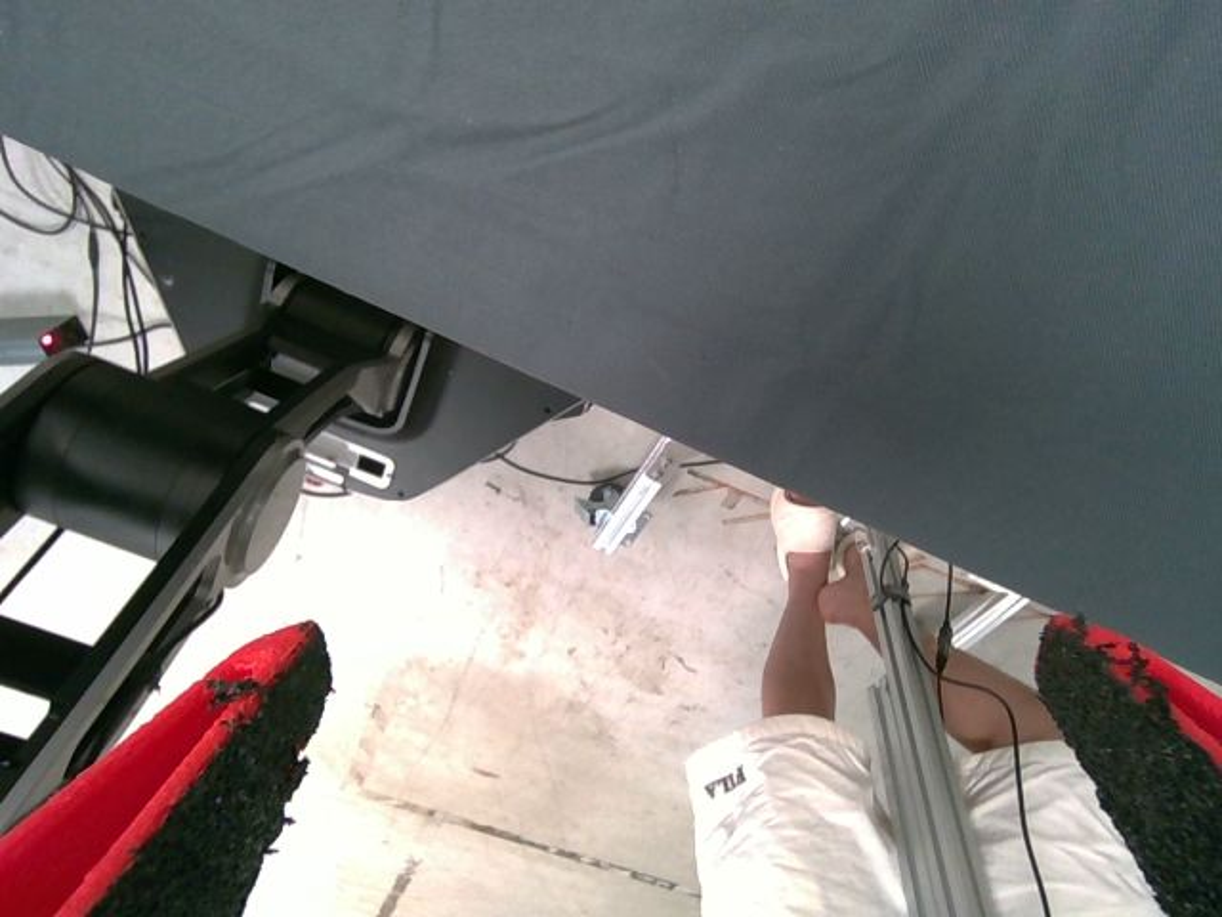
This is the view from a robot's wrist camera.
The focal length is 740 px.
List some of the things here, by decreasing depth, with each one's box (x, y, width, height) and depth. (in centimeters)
- metal bracket: [594, 436, 84, 118]; 127.4 cm
- white shorts: [687, 714, 476, 203]; 81.0 cm

